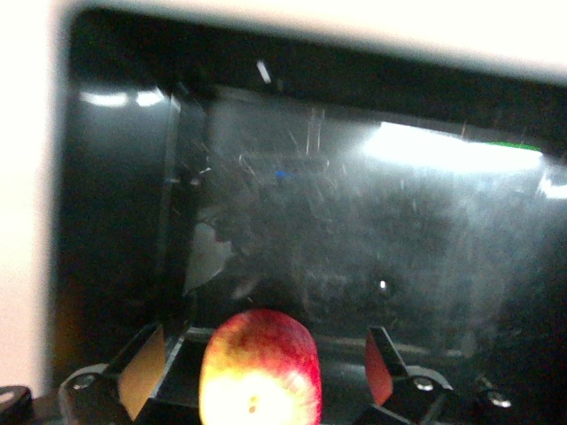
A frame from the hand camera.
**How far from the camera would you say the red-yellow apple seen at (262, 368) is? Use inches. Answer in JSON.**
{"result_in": 6.7}

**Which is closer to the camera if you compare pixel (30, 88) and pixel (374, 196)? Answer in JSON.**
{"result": "pixel (30, 88)"}

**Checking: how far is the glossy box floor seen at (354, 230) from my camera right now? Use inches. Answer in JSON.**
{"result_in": 8.8}

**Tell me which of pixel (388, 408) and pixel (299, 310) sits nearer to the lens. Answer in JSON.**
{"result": "pixel (388, 408)"}

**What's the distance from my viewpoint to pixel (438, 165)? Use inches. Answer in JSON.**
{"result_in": 8.5}

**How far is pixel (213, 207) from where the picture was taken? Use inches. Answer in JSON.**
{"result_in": 8.8}

